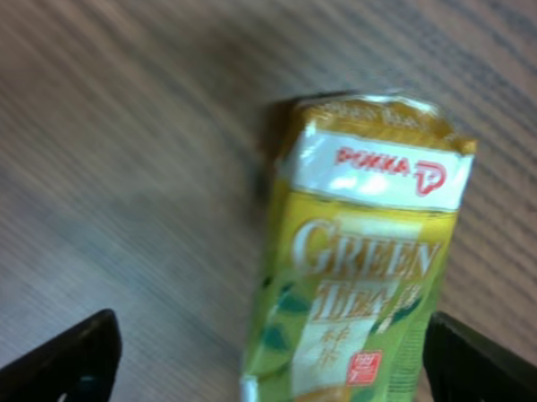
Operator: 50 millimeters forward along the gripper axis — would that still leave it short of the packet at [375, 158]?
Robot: No
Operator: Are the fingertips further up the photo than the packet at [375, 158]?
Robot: No
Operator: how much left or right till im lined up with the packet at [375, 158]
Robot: 29 millimeters right
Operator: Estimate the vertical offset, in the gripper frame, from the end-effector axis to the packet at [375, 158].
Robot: 39 millimeters up
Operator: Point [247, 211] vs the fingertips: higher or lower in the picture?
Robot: Higher
